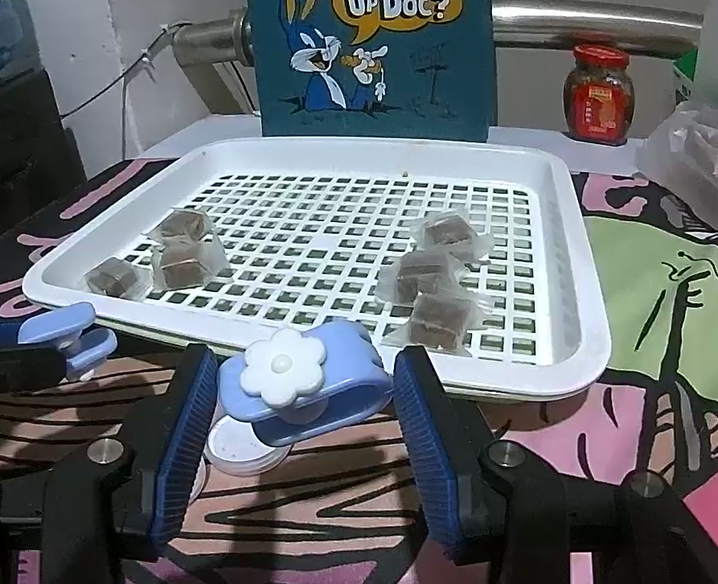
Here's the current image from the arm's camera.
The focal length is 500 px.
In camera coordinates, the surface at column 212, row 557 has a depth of 16 centimetres.
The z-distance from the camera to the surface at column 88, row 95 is 54 centimetres.
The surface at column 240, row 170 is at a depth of 43 centimetres.
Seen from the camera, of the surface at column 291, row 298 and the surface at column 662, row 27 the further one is the surface at column 662, row 27.
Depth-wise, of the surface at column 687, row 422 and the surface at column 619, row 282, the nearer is the surface at column 687, row 422.
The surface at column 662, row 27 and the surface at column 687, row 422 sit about 48 centimetres from each other.
